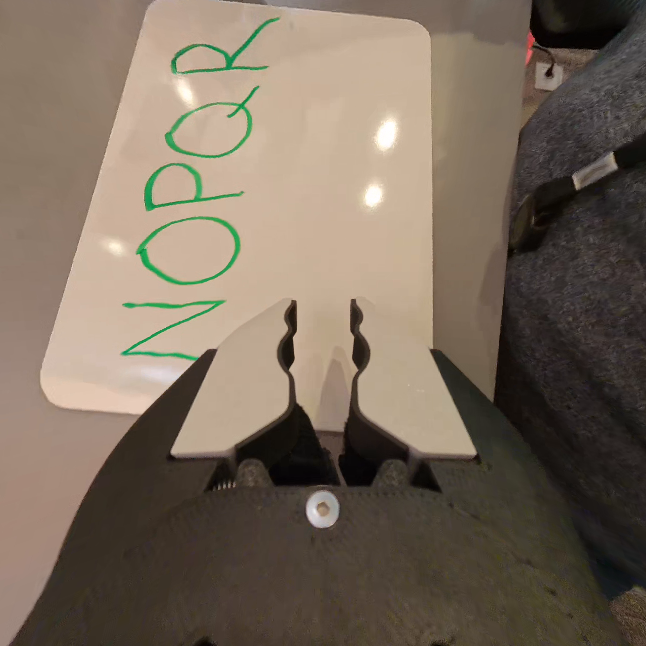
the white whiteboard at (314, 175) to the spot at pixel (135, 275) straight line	13.7 cm
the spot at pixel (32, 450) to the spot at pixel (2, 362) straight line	5.5 cm
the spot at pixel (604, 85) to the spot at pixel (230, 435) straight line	23.5 cm
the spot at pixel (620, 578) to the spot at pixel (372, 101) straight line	39.4 cm
